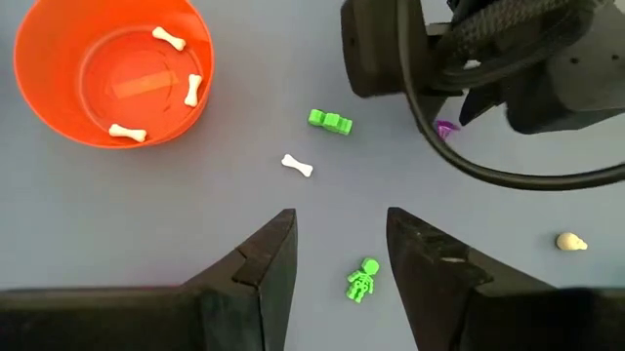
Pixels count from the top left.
<question>Which vertical edge of the frame is not the closest one to the round orange plastic bowl at (59, 107), right or left?</question>
<answer>right</answer>
<question>If this picture were projected onto a screen, which side would the round orange plastic bowl at (59, 107) be on for the audience in front: left or right?</question>
<answer>left</answer>
